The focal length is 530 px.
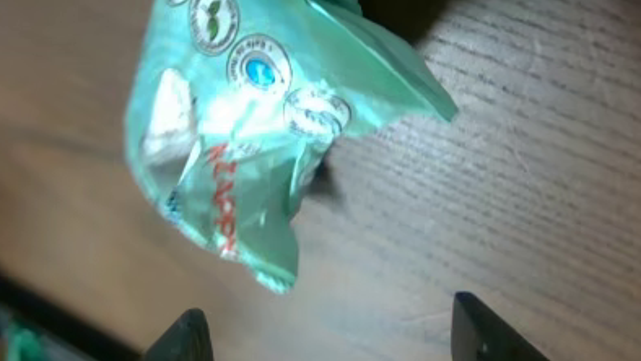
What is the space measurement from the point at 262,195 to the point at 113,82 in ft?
0.294

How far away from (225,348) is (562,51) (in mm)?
241

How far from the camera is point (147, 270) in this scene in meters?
0.273

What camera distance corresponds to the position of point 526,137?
0.435 ft

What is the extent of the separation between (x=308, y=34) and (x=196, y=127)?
0.040 metres

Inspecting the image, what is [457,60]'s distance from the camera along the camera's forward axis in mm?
126

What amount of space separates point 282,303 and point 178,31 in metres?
0.151

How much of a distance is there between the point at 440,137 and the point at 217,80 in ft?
0.210

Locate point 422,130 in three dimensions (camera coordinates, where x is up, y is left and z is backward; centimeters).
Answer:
(1.4, -2.8, -14.4)

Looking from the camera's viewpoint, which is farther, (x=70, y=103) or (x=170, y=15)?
(x=70, y=103)

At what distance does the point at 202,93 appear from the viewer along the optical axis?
0.116 meters

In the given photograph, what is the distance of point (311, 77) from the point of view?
99 mm

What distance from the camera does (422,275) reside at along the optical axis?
18.5cm

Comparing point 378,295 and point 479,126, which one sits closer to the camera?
point 479,126

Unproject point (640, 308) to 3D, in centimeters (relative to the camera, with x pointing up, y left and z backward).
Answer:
(-3.6, -9.2, -15.3)

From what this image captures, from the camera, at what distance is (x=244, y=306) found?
253 millimetres

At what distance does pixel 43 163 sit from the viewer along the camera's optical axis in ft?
0.811

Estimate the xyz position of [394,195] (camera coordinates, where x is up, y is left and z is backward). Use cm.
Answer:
(-0.5, -2.3, -16.5)

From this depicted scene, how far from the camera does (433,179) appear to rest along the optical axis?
15.4 centimetres

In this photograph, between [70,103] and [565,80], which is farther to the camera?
[70,103]

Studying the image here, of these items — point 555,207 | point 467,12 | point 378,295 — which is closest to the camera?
point 467,12

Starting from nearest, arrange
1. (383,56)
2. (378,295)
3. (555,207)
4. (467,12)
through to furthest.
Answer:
1. (383,56)
2. (467,12)
3. (555,207)
4. (378,295)
